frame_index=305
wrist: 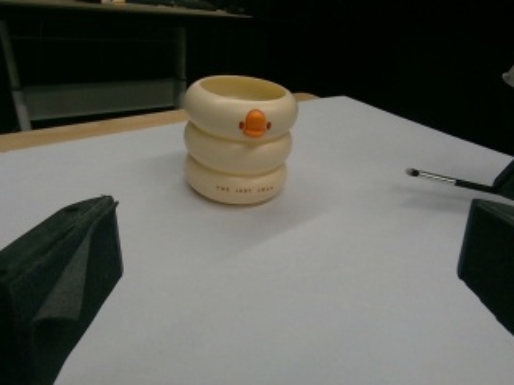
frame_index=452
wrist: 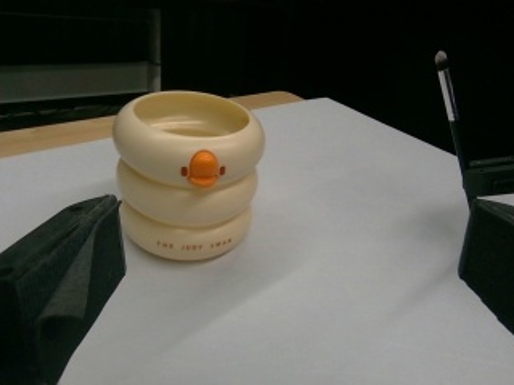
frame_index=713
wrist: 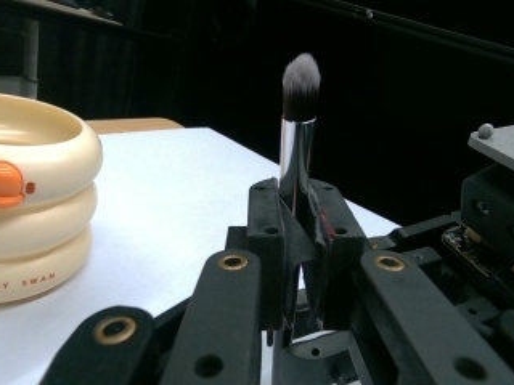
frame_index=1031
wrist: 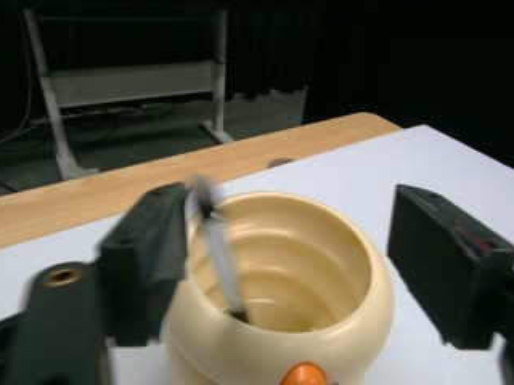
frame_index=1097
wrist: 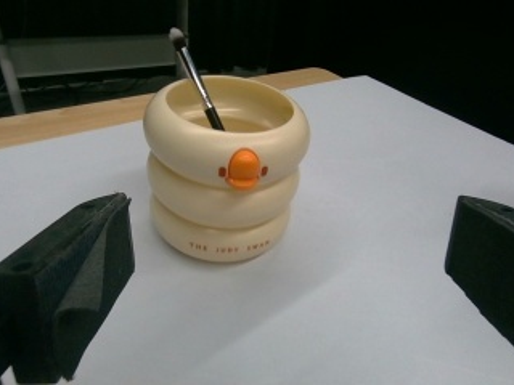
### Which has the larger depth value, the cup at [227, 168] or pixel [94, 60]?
pixel [94, 60]

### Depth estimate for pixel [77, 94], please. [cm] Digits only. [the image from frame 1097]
187.5

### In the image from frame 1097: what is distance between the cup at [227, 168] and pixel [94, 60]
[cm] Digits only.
162.1

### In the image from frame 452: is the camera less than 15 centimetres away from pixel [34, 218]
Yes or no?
no

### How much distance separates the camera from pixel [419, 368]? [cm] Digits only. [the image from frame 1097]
20.0

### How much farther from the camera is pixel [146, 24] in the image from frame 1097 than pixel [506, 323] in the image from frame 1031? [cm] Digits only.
151.6

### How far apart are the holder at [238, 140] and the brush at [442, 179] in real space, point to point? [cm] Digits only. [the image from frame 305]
23.5

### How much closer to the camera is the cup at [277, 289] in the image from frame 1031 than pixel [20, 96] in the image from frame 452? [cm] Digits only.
123.0

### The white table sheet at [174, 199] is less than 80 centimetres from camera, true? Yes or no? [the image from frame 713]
yes

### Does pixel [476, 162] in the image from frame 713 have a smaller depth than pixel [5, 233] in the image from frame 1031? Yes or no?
no

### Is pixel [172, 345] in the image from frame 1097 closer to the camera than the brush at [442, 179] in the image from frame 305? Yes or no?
yes

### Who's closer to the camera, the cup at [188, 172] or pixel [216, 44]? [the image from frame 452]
cup at [188, 172]

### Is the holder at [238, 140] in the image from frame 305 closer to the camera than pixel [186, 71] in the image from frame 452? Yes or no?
yes

